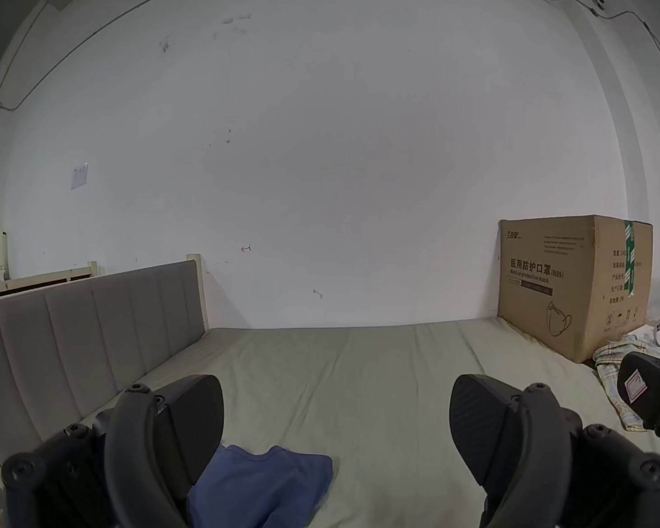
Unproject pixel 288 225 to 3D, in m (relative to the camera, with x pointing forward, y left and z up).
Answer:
(1.145, 0.187, 0.175)

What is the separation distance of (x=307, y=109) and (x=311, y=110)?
20 mm

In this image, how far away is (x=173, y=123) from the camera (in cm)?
111.5

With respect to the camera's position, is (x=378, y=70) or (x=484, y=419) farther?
(x=378, y=70)

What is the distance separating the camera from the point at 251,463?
1.238 ft

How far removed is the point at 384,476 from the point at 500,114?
5.189 ft

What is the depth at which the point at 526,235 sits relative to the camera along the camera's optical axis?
888mm

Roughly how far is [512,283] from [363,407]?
0.938 m

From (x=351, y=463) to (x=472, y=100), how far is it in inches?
61.10

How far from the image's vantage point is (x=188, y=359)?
0.832m

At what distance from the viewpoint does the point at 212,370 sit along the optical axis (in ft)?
2.489

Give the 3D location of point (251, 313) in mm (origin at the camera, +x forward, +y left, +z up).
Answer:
(1193, 382, -239)

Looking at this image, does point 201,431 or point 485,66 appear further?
point 485,66

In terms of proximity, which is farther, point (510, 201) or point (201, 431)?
point (510, 201)

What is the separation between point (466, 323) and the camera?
107.7 cm

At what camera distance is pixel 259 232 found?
1155mm

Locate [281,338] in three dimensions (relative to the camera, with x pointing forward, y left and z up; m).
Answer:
(1.050, 0.209, -0.319)

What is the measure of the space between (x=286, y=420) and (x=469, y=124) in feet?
4.709

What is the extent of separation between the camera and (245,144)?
1.115 meters

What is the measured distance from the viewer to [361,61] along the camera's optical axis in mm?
1039

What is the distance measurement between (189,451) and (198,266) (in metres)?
1.254
